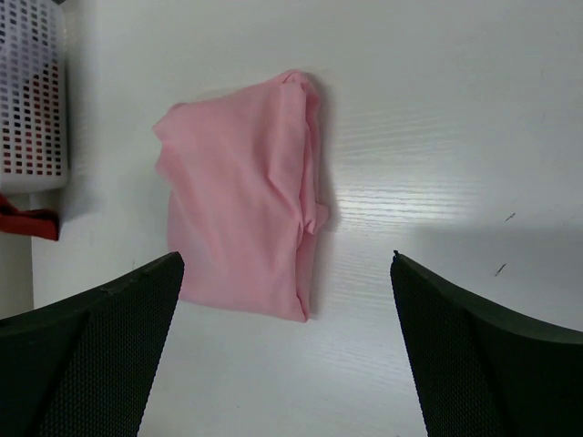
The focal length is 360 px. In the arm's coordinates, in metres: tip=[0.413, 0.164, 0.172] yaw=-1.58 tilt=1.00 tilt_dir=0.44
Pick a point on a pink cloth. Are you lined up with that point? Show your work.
Pink cloth: at (240, 159)
Where the gripper would land if it went straight down: (405, 239)
Error right in the image ~ -0.124 m
Error up in the image ~ 0.065 m
Image right, in the arm's axes = (cos(yaw), sin(yaw)) = (cos(-1.58), sin(-1.58)) = (-0.009, -1.000)
Image up, in the arm's axes = (-sin(yaw), cos(yaw)) = (1.000, -0.009)
Move = error right * image right + error up * image up = -0.124 * (-0.009, -1.000) + 0.065 * (1.000, -0.009) = (0.066, 0.123) m
Target = tip + move = (0.413, 0.164) + (0.066, 0.123) = (0.479, 0.287) m
Length of the move = sqrt(0.066**2 + 0.123**2) = 0.140 m
Lined up (within 0.02 m)? 0.140 >= 0.02, so no
